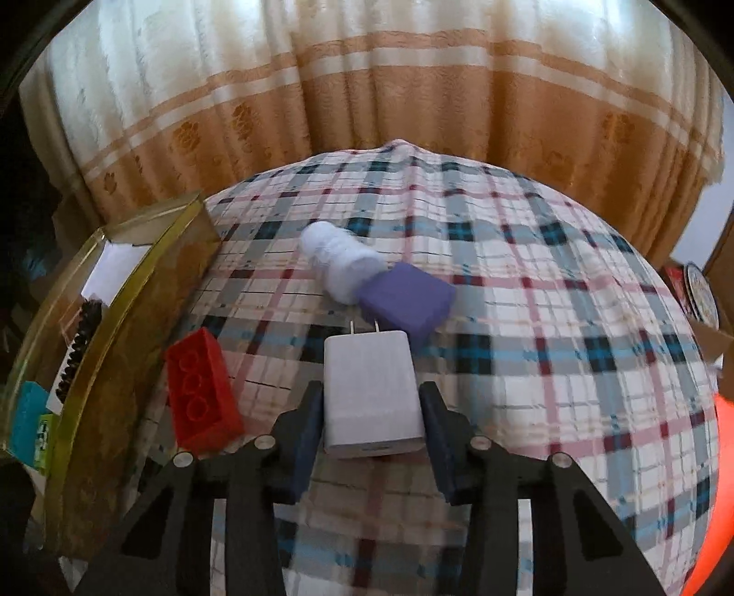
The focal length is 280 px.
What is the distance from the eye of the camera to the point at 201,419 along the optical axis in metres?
0.109

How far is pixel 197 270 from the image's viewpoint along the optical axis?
18.8 centimetres

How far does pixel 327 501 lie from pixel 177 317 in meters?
0.157

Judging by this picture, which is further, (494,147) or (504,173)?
(494,147)

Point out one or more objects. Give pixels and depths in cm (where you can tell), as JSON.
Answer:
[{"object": "white charger", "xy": [367, 367], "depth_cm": 11.5}, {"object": "purple cap", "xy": [406, 303], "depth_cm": 14.3}, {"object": "red brick", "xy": [202, 390], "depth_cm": 11.9}, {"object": "cardboard box", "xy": [709, 341]}, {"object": "white bottle", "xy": [342, 264], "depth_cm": 14.5}, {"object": "tray wall", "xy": [138, 294], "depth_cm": 12.7}]

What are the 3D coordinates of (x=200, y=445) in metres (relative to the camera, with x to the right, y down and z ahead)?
(-0.082, 0.063, 0.108)

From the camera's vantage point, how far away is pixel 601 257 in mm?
163

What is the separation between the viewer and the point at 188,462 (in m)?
0.061

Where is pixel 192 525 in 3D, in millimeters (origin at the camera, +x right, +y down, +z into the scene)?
(-44, 52, 44)

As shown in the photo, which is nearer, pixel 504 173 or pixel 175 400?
pixel 175 400

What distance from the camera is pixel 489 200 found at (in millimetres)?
223

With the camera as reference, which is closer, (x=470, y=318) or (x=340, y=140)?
(x=470, y=318)

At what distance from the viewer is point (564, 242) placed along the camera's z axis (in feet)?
0.587

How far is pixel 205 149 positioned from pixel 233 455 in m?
0.722

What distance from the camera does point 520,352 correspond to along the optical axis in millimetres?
137

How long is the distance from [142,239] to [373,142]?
15.85 inches

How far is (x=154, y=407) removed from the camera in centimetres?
13.5

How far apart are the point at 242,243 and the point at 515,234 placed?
23.0cm
